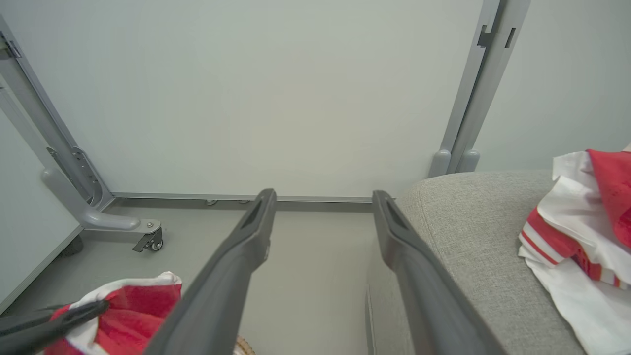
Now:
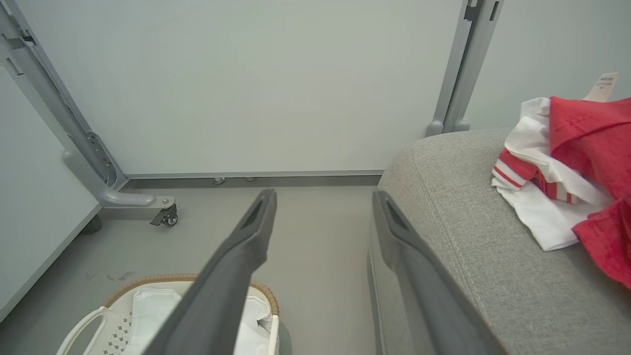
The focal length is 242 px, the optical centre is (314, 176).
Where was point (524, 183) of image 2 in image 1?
[562, 260]
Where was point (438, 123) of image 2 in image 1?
[446, 152]
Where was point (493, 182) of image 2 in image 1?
[520, 251]
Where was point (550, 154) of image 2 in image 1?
[597, 227]
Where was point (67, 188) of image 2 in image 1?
[45, 209]
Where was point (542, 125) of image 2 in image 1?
[586, 189]
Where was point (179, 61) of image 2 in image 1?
[170, 79]
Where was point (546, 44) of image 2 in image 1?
[565, 74]
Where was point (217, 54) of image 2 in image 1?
[211, 73]
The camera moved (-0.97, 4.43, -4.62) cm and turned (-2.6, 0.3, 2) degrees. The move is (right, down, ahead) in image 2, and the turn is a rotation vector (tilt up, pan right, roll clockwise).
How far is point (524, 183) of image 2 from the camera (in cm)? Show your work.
Same point in image 1: (562, 260)
Lens distortion: too large to triangulate
Depth ≈ 23.9 cm
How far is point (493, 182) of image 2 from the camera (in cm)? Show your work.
Same point in image 1: (520, 251)
Lens distortion: small
Without the rotation = (520, 251) rotated by (2.6, -0.3, -2) degrees = (518, 232)
Disparity in y = 232 − 182 = 50 px
Pixels from centre = 232 − 176 = 56 px
Depth = (focal length × move down − pixels from centre × move ahead) ÷ disparity = (242 × 4.43 − 56 × (-4.62)) ÷ 50 = (1072.06 − (-258.72)) ÷ 50 = 1330.78 ÷ 50 = 26.6 cm
